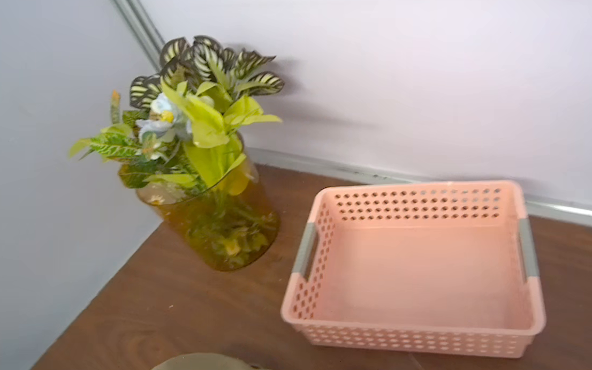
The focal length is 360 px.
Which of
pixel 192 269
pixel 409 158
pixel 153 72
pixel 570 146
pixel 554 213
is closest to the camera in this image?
pixel 570 146

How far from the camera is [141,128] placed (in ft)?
1.58

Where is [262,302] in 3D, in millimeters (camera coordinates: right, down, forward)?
(-47, 170, 566)

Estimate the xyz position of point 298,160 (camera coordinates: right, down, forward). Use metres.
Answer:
(0.013, -0.044, 0.749)

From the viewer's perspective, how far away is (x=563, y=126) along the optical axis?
405 mm

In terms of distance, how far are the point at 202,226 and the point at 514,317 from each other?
0.45m

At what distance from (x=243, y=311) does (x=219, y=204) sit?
0.16 metres

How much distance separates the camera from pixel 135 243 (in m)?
0.79

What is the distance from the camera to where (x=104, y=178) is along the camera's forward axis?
2.362 ft

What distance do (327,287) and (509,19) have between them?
402 millimetres

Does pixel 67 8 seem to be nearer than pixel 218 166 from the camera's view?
No

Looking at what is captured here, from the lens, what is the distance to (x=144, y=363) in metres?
0.56

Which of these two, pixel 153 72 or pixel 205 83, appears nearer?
pixel 205 83

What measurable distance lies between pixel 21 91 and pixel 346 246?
0.52 meters

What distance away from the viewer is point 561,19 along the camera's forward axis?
34.1 cm

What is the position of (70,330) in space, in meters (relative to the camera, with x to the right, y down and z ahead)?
(-0.356, 0.222, 0.651)

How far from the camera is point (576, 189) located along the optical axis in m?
0.45

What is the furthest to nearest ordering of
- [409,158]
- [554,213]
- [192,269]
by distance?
[192,269]
[409,158]
[554,213]

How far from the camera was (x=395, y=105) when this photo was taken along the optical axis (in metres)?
0.54

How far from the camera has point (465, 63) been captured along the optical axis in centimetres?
43.3

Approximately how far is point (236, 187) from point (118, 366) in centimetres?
29.9

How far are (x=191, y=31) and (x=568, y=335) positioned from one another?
706 millimetres

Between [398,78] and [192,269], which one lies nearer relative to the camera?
[398,78]
